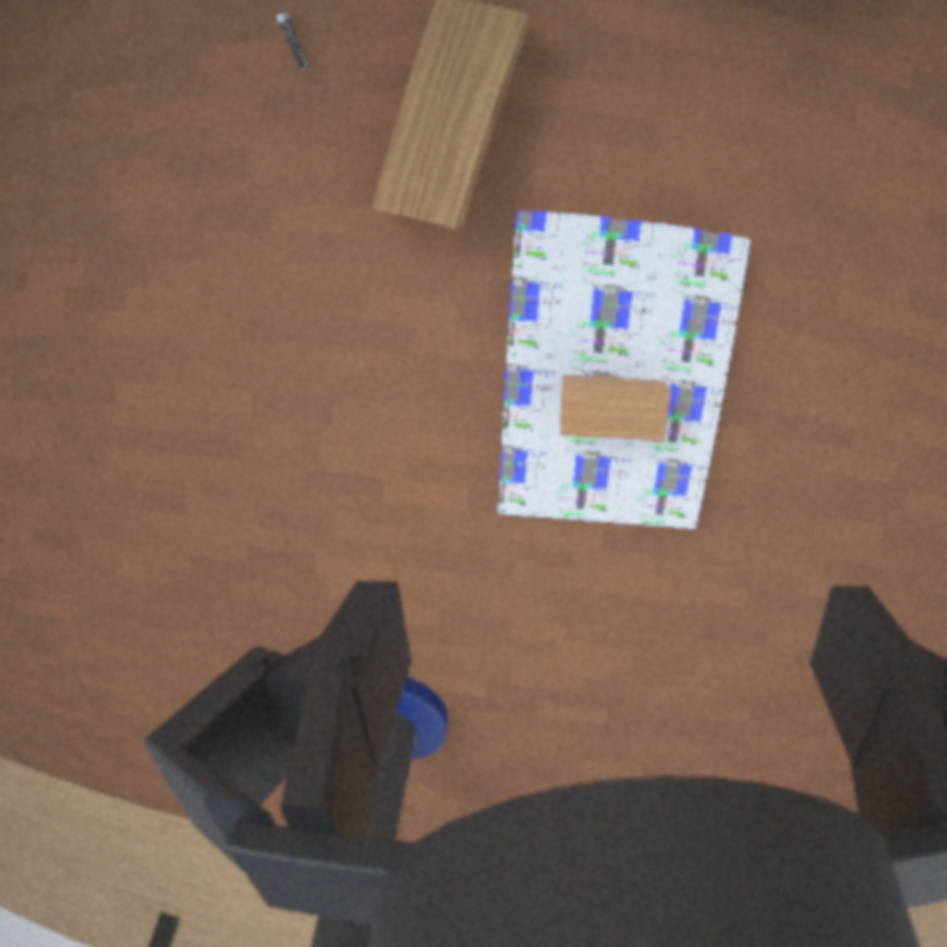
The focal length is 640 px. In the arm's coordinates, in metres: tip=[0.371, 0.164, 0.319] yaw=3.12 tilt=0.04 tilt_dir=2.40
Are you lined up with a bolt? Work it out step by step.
Bolt: pixel (292, 38)
Where the gripper would land: (580, 345)
Error right in the picture: about -0.160 m
Error up in the picture: about 0.191 m
Picture right, in the arm's axes = (cos(yaw), sin(yaw)) = (cos(3.12), sin(3.12)) = (-1.000, 0.022)
Picture up, in the arm's axes = (-sin(yaw), cos(yaw)) = (-0.022, -1.000)
Move = error right * picture right + error up * picture up = -0.160 * (-1.000, 0.022) + 0.191 * (-0.022, -1.000) = (0.156, -0.195) m
Goal = tip + move = (0.371, 0.164) + (0.156, -0.195) = (0.527, -0.031) m
Length of the move = sqrt(0.156^2 + (-0.195)^2) = 0.250 m
Lined up (within 0.02 m)? 0.250 >= 0.02, so no
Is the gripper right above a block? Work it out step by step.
Block: pixel (615, 408)
Where the gripper would land: (580, 345)
Error right in the picture: about 0.019 m
Error up in the picture: about -0.031 m
Picture right, in the arm's axes = (cos(yaw), sin(yaw)) = (cos(3.12), sin(3.12)) = (-1.000, 0.022)
Picture up, in the arm's axes = (-sin(yaw), cos(yaw)) = (-0.022, -1.000)
Move = error right * picture right + error up * picture up = 0.019 * (-1.000, 0.022) + (-0.031) * (-0.022, -1.000) = (-0.018, 0.031) m
Goal = tip + move = (0.371, 0.164) + (-0.018, 0.031) = (0.353, 0.195) m
Length of the move = sqrt((-0.018)^2 + 0.031^2) = 0.036 m
Lined up (within 0.02 m)? 0.036 >= 0.02, so no
